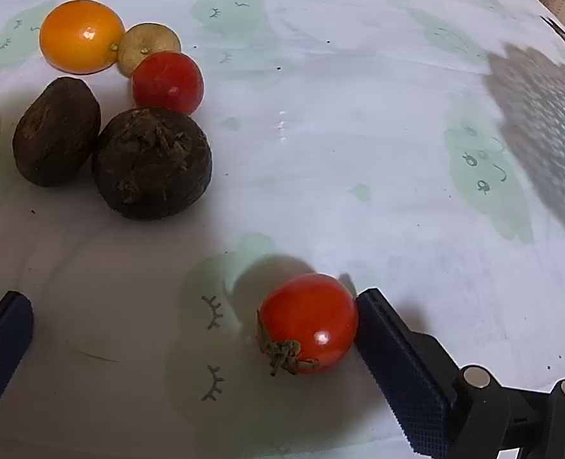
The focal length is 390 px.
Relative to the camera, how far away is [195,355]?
10.8 centimetres

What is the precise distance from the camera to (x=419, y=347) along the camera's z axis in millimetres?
89

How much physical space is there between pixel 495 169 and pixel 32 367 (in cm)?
20.4

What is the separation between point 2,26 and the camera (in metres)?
0.17

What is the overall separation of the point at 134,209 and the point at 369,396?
0.09 m

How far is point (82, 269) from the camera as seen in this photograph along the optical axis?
113 mm

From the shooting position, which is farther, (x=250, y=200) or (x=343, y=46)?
(x=343, y=46)

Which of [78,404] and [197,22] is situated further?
[197,22]

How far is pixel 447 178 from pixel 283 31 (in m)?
0.12

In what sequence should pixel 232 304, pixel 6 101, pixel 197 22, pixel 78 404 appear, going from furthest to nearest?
pixel 197 22
pixel 6 101
pixel 232 304
pixel 78 404

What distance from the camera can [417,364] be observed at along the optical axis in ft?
0.28

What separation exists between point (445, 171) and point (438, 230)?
0.106 feet

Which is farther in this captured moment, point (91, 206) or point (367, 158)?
point (367, 158)

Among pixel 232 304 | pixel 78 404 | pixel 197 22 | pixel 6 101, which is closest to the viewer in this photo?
pixel 78 404

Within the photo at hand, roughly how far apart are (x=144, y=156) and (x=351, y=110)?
0.324ft

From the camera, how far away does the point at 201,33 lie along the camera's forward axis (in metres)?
0.18

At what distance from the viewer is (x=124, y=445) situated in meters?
0.09

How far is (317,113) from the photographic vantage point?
16.6 centimetres

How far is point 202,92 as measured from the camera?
0.15 m

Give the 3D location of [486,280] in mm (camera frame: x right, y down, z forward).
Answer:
(81, 21, 139)

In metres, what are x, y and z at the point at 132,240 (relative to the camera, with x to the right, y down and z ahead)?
(-0.049, 0.004, 0.122)

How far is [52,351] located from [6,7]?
0.769ft

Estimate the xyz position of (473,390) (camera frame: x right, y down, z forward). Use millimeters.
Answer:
(42, 34, 71)
